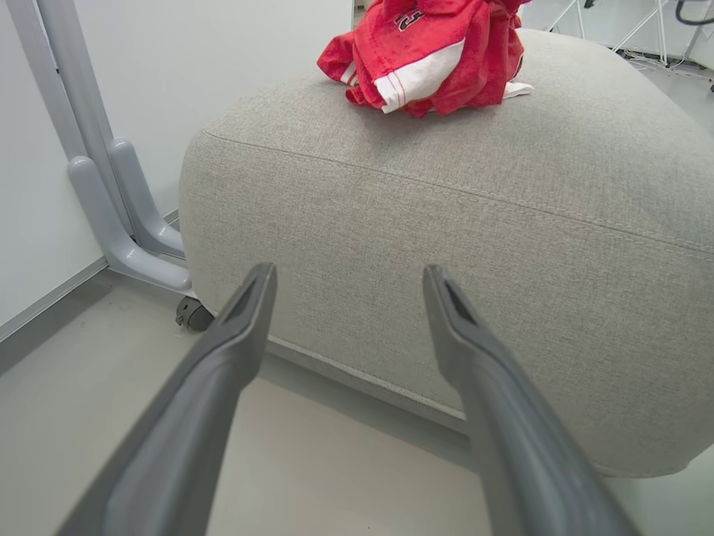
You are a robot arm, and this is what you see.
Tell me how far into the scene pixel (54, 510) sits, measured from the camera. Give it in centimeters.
34.4 centimeters.
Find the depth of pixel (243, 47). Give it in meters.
0.688 meters.
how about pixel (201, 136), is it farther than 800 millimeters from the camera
No.
